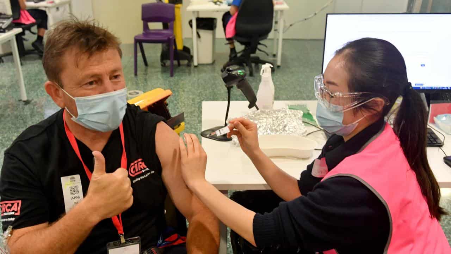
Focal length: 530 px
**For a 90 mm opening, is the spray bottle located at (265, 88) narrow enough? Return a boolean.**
true

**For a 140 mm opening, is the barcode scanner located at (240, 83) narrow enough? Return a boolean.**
true

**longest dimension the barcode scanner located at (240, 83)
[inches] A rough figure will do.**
7 in

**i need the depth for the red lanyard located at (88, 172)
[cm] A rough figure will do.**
150 cm

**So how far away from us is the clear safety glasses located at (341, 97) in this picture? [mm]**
1430 mm

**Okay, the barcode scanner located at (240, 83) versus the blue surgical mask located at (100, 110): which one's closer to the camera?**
the blue surgical mask

